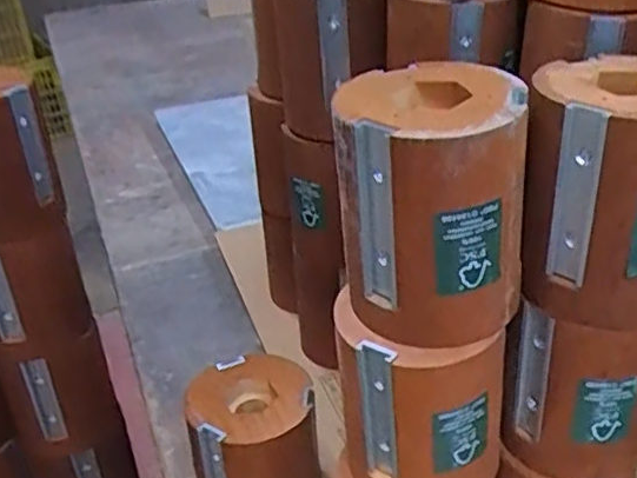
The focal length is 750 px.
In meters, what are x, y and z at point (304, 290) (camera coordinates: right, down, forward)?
(-0.011, 0.042, 0.608)

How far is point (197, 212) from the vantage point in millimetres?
914

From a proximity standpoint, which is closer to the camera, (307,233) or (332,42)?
(332,42)

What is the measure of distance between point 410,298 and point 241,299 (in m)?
0.419

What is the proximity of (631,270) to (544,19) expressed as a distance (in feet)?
0.549

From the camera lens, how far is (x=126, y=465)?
649mm

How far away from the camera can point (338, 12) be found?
1.570 ft

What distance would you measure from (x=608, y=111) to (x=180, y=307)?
0.501 metres

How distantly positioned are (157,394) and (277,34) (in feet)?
0.980

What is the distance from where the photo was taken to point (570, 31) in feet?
1.282

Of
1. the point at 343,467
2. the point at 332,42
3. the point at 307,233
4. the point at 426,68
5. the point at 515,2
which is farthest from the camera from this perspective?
the point at 307,233

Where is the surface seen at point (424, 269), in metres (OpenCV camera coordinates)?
(0.043, 0.012, 0.298)

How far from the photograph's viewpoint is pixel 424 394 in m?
0.317

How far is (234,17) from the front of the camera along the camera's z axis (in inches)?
65.47

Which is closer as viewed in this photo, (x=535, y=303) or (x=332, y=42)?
(x=535, y=303)

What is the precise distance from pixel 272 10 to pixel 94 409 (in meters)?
0.341

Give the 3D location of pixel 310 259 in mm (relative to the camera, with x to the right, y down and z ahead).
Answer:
(-6, 16, 570)

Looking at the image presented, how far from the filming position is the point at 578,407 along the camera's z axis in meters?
0.346

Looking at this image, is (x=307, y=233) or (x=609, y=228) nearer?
(x=609, y=228)

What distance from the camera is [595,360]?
1.091 ft

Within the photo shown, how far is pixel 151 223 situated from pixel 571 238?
63.8 centimetres

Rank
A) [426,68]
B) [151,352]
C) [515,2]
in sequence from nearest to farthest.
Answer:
[426,68], [515,2], [151,352]

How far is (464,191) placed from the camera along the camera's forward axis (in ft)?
0.916
